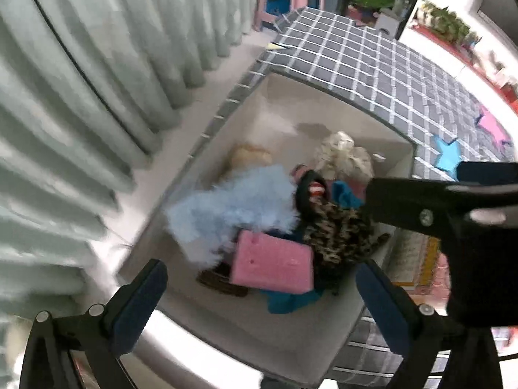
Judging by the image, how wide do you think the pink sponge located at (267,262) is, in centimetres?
~4.7 cm
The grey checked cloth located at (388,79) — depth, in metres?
~0.379 m
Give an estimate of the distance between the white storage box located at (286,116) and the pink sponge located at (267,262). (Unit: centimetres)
~22.1 cm
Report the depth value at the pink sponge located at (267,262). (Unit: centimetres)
~18.7 cm
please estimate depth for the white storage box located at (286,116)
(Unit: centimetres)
~31.8 cm
